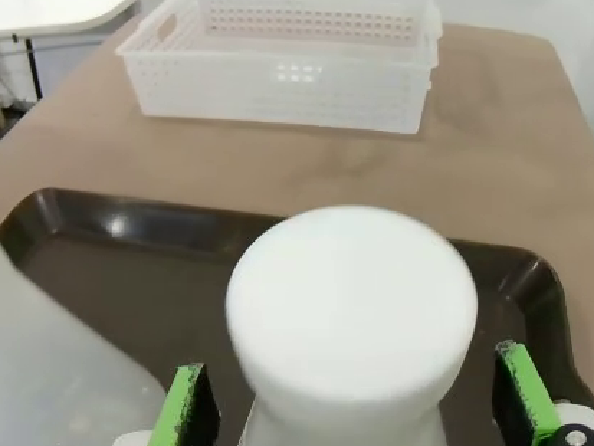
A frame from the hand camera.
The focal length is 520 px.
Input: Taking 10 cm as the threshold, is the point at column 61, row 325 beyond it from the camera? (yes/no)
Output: yes
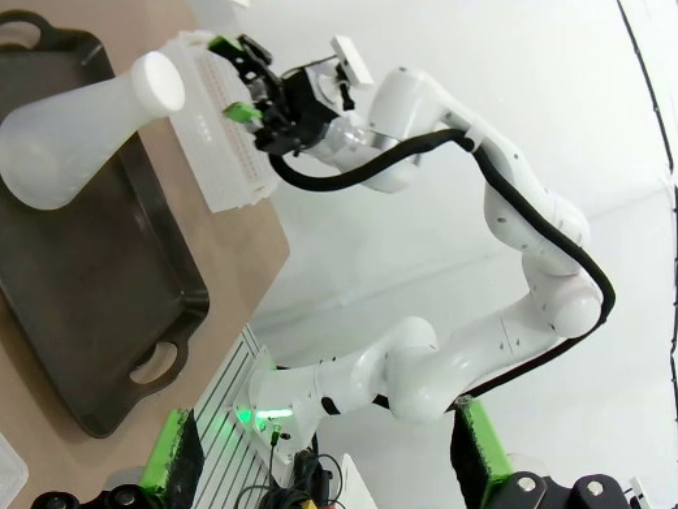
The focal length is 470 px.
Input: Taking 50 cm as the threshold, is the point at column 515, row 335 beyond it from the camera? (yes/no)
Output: yes
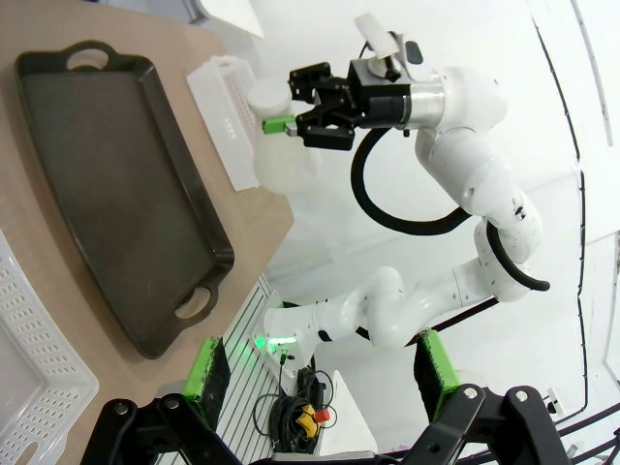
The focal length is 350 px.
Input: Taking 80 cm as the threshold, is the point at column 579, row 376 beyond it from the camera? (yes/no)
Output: yes
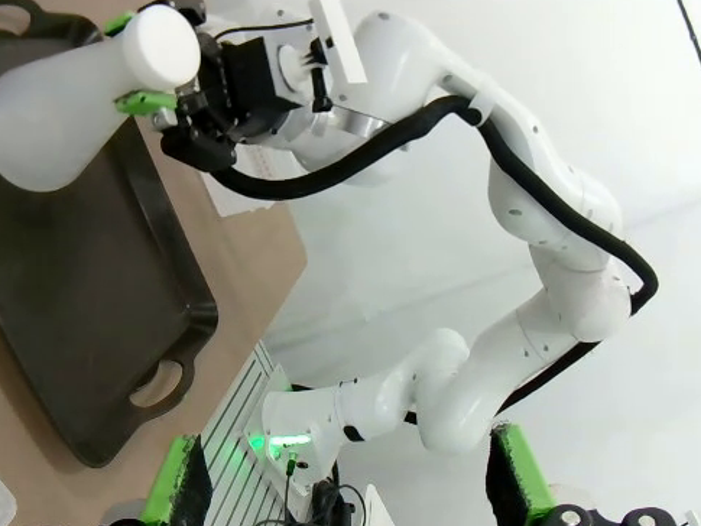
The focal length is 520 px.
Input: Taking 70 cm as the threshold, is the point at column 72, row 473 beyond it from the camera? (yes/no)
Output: no
